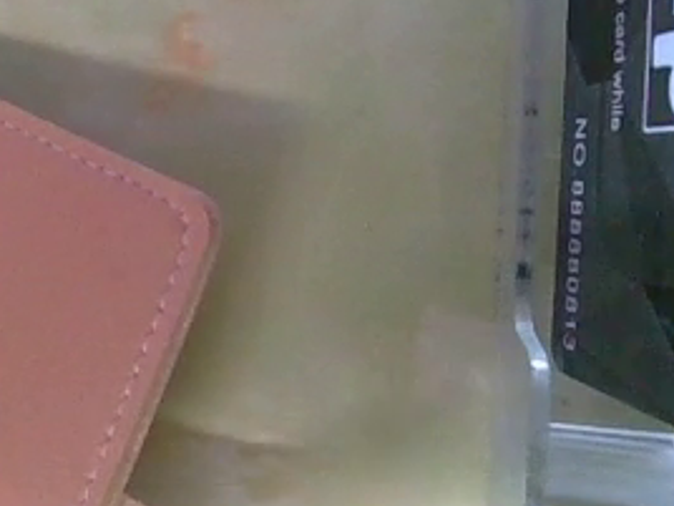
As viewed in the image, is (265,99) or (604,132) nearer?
(604,132)

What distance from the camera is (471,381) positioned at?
13.1cm

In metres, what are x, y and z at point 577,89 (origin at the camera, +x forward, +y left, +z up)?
(0.118, -0.028, 0.019)

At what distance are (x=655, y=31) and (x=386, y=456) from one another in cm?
6.4

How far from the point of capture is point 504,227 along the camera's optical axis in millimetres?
128

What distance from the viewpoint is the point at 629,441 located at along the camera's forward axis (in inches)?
4.98

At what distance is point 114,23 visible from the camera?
0.454 ft

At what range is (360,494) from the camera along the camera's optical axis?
0.135 meters

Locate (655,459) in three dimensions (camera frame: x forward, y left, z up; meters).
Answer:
(0.125, -0.037, -0.024)

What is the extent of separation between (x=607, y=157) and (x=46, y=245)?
0.068 metres

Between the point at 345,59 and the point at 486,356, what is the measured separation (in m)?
0.043

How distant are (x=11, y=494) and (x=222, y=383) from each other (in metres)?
0.033

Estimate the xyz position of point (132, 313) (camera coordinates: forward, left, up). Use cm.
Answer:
(11.8, 2.5, -0.7)

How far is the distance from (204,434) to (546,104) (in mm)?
64

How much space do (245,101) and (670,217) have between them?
5.9cm

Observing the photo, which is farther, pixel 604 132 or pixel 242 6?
pixel 242 6

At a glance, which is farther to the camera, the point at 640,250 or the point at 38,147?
the point at 38,147

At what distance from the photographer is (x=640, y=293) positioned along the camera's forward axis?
0.104 meters

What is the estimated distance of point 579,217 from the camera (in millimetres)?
117

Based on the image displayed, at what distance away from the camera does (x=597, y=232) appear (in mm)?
113

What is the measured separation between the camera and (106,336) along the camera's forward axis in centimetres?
11.8
